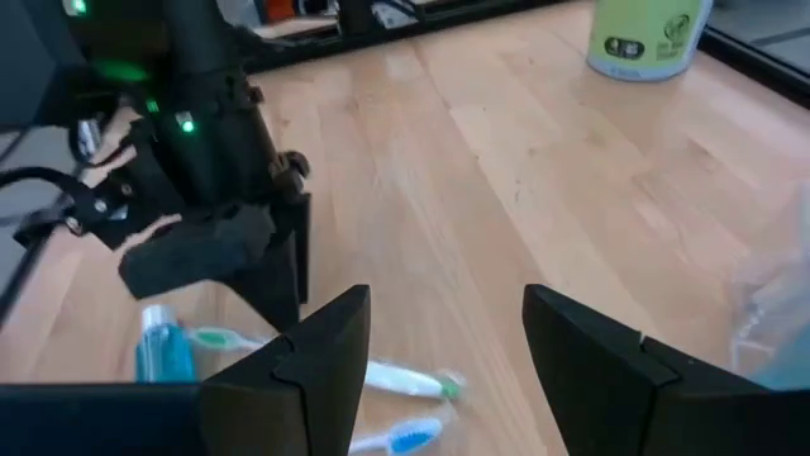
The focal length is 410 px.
Operator: Once the photo is flipped top to bottom, which side of the frame holds the white cap at (158, 314), left or right?
Robot: left
Operator: Would cropping away the right half of this picture keep the white cap at (158, 314) in view?
Robot: yes
